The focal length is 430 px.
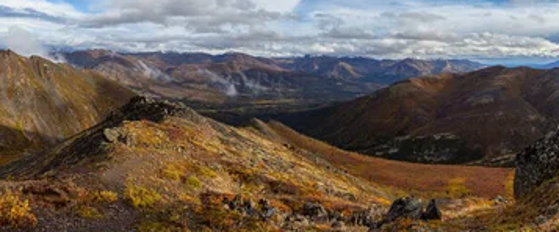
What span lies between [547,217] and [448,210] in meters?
21.3

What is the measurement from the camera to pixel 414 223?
27742mm

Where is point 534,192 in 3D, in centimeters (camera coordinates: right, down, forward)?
(1747, 517, 3091)

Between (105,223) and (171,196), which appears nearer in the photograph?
(105,223)

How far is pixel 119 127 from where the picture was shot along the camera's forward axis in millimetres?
49640

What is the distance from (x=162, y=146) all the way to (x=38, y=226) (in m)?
28.6

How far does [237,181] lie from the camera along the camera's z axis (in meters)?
47.0

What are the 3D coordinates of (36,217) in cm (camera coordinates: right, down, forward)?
(-1162, 481, 2048)

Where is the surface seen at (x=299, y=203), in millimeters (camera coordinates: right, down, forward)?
(1758, 7890, 40152)

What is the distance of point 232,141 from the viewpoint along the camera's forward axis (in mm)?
75778

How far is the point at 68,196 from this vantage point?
24.8 m

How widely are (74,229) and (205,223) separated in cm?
708

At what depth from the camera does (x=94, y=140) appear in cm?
4912

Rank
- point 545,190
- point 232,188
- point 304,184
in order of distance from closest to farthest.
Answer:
point 545,190 < point 232,188 < point 304,184

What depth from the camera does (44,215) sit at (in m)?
21.2

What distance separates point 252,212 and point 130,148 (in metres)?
17.9

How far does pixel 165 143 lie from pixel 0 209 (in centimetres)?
3131

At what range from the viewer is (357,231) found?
31890 millimetres

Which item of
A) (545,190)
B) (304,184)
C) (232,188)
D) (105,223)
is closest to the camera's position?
(105,223)

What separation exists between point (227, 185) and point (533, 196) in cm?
2561

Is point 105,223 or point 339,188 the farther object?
point 339,188

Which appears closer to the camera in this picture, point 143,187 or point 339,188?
point 143,187

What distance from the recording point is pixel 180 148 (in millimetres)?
50681
